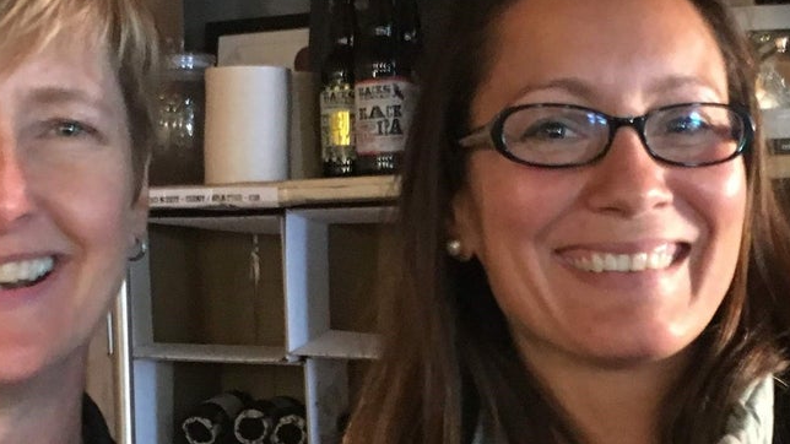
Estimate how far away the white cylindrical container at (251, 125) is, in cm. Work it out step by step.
Edges: (245, 65), (245, 183)
Real size: about 28.8 cm
Size in the image = 183 - 65 = 118 px
Focal length: about 1250 px
Distance = focal length * real size / size in the image = 1250 * 28.8 / 118 = 305.1 cm
